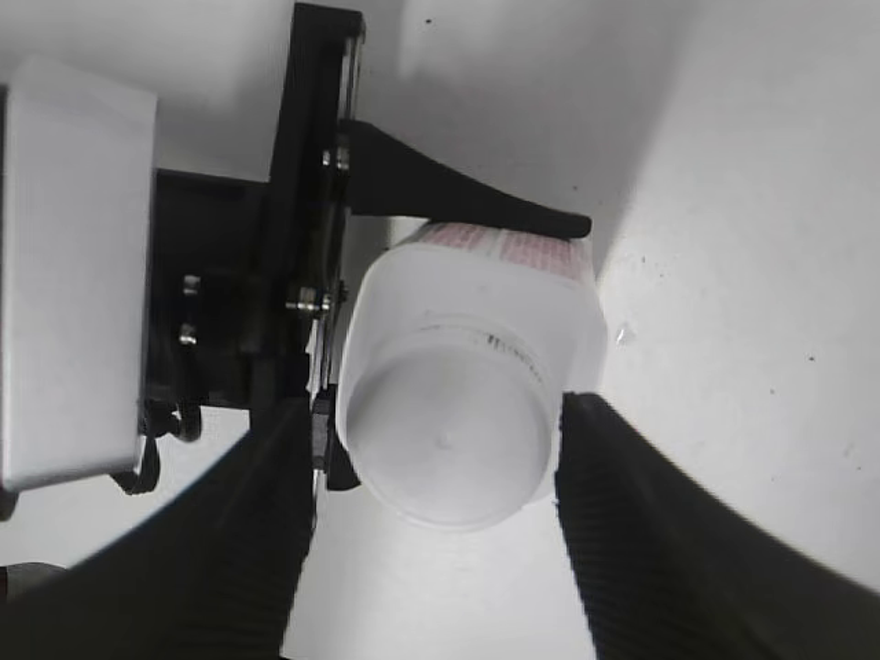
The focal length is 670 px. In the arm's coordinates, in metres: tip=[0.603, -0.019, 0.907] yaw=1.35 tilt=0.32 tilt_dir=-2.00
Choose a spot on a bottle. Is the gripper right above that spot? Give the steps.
Bottle: at (477, 322)
Spot straight below the gripper: (440, 439)
Gap right in the picture ≈ 0.002 m
Gap up in the picture ≈ 0.016 m
Picture right, in the arm's axes = (cos(yaw), sin(yaw)) = (cos(1.35), sin(1.35)) = (0.219, 0.976)
Picture up, in the arm's axes = (-sin(yaw), cos(yaw)) = (-0.976, 0.219)
Move = gap right × picture right + gap up × picture up = 0.002 × (0.219, 0.976) + 0.016 × (-0.976, 0.219) = (-0.015, 0.005) m
Target = tip + move = (0.603, -0.019) + (-0.015, 0.005) = (0.588, -0.014) m
Distance to move = √((-0.015)² + 0.005²) = 0.016 m
Lined up (within 0.02 m)? 0.016 < 0.02, so yes
